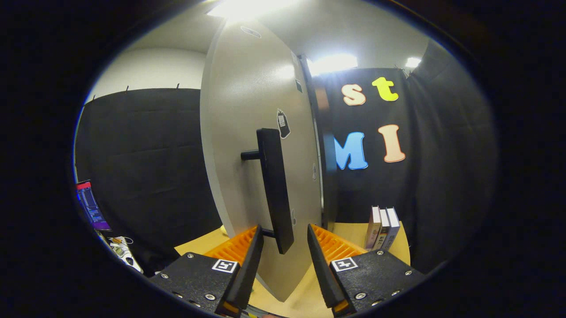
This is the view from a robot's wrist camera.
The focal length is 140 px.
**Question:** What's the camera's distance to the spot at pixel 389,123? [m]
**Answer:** 0.801 m

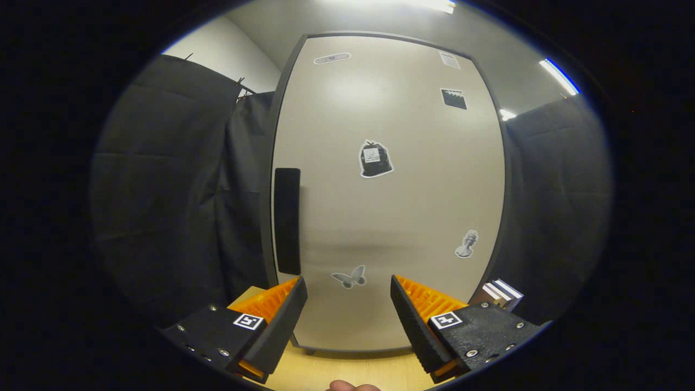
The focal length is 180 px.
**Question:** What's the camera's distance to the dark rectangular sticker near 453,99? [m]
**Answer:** 0.196 m

